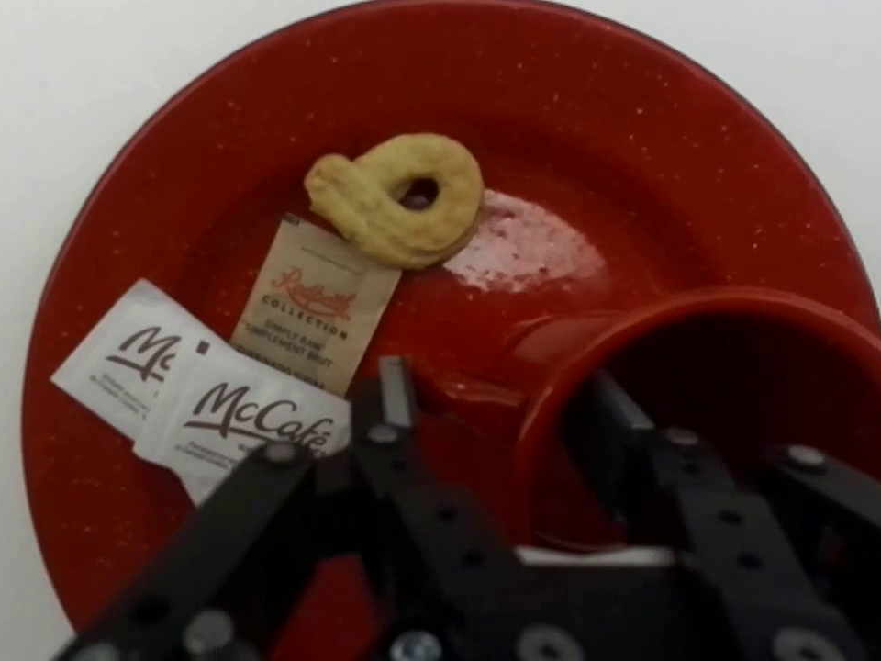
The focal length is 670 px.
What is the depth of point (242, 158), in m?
0.21
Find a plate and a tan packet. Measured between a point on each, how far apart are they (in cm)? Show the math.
Plate: at (653, 198), depth: about 21.4 cm
Tan packet: at (323, 290), depth: about 22.4 cm
Offset in the image plane: about 11.0 cm
Depth offset = 22.4 - 21.4 = 1.0 cm
Total distance = sqrt(offset in the image plane^2 + depth offset^2) = sqrt(11.0^2 + 1.0^2) = 11.0 cm
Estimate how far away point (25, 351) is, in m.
0.23
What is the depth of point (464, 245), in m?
0.22
